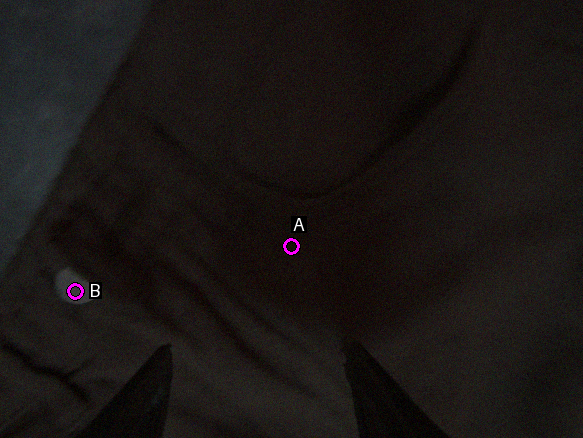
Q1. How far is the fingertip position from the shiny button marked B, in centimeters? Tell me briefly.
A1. About 9.2 centimetres straight-line.

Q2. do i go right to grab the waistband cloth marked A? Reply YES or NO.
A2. YES.

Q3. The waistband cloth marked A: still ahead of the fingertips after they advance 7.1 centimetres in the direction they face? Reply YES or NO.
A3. NO.

